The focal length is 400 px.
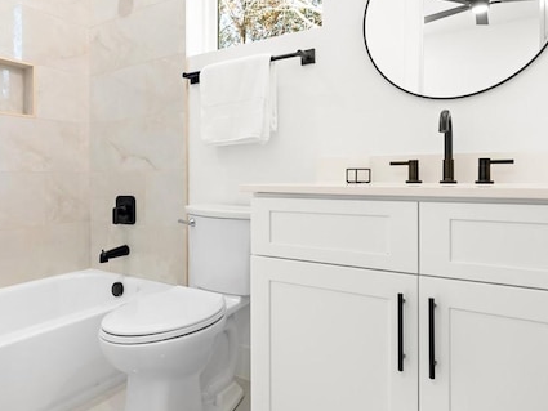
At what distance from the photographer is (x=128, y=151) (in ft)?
7.10

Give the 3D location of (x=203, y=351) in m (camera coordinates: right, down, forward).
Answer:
(-0.25, 0.50, 1.37)

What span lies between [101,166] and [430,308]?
195cm

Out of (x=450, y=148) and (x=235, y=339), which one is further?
(x=235, y=339)

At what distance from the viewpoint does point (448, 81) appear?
145 cm

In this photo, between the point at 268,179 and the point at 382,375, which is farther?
the point at 268,179

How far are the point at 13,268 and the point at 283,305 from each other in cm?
157

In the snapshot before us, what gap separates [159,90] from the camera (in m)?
2.05

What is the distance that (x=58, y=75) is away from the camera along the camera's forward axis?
2139 mm

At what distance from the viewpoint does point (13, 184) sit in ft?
6.36

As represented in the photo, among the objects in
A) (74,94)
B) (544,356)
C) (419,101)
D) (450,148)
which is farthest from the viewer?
(74,94)

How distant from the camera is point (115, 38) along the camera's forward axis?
2182mm

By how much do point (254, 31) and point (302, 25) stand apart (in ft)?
0.83

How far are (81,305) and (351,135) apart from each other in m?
1.69

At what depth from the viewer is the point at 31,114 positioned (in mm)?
2022

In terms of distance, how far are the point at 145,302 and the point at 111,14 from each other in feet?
5.52

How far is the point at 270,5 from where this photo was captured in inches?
75.9

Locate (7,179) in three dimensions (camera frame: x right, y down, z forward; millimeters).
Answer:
(-1351, -130, 1910)

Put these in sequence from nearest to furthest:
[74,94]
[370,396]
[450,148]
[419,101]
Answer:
[370,396]
[450,148]
[419,101]
[74,94]

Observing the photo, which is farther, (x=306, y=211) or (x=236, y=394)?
(x=236, y=394)

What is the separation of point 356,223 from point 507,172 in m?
0.63

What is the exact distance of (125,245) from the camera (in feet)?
7.17

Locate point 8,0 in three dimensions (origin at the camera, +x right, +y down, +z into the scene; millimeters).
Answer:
(-1342, -1036, 1886)
